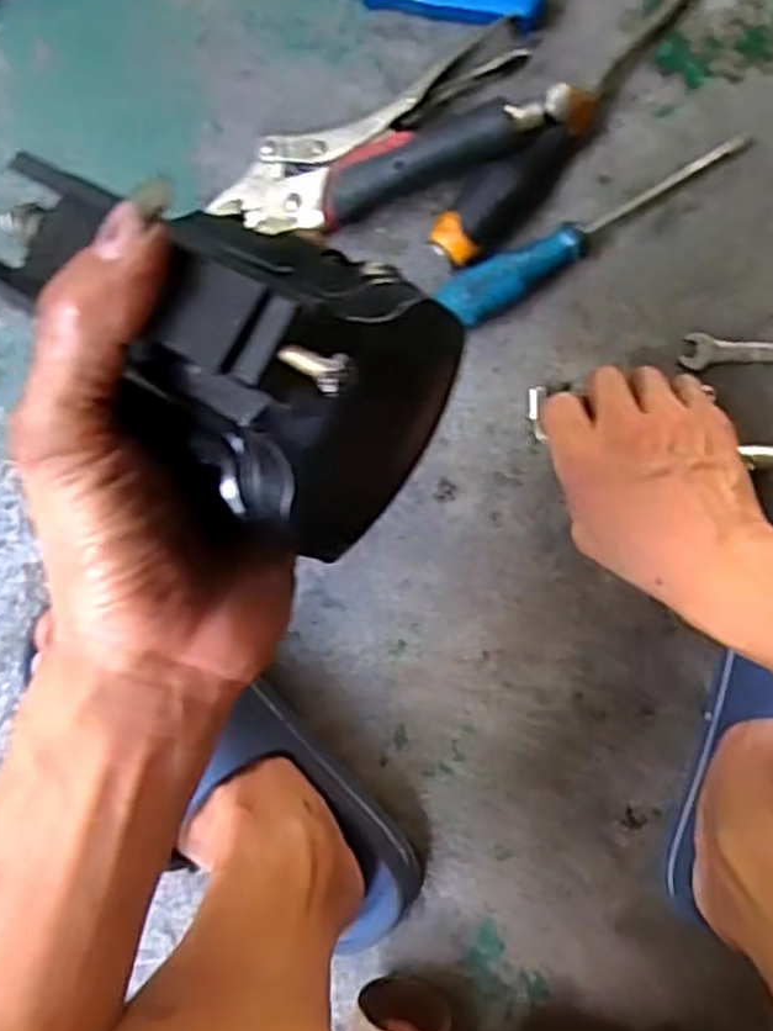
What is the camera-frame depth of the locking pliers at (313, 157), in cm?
45.7
